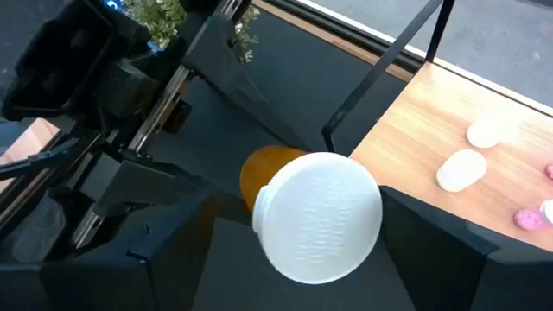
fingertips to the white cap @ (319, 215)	0.8 in
